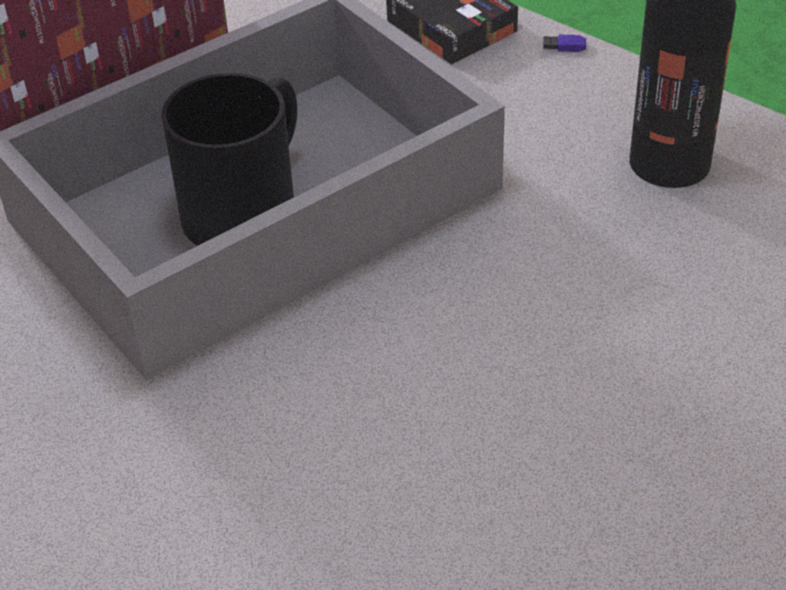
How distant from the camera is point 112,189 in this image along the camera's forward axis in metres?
1.05

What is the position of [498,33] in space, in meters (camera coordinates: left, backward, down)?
(-0.086, -1.171, -0.214)

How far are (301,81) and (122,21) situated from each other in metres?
0.16

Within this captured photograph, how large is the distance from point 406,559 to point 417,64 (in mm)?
389

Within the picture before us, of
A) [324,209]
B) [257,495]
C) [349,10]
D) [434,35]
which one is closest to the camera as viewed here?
[257,495]

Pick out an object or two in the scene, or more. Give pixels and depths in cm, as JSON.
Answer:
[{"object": "mug", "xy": [232, 170], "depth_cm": 94.7}]

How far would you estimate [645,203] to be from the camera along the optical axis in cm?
102.7

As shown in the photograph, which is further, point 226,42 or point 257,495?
point 226,42

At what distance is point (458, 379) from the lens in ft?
2.99

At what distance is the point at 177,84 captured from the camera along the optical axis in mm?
1048

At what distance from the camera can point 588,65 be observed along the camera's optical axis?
1149mm

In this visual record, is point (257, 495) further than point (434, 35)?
No

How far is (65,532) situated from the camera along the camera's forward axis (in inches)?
32.92

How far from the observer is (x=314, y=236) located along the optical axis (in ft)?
3.10

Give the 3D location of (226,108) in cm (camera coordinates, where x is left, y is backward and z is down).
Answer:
(11.7, -100.9, -13.1)

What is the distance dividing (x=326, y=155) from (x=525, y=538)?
1.223 ft

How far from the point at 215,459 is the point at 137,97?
0.985 feet

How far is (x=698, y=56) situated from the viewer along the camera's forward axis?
958mm
